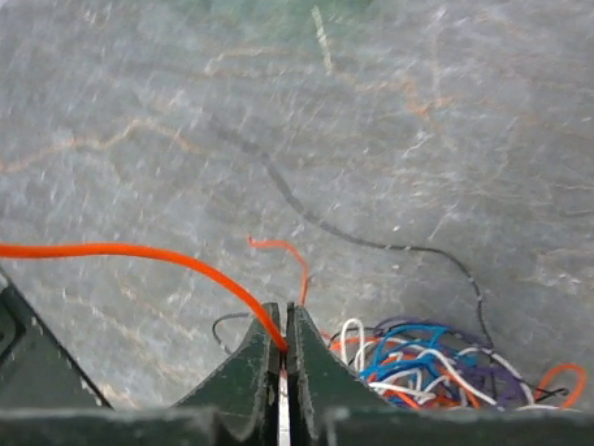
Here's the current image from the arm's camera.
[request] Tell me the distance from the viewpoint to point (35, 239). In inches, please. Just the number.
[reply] 16.8
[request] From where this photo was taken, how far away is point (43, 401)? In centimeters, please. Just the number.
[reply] 36.3
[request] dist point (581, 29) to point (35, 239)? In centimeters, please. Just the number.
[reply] 44.2
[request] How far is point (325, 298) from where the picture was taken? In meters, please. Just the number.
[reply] 0.329
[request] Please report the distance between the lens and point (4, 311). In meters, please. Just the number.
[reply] 0.398
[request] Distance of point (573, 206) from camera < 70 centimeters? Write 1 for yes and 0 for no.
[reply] 1
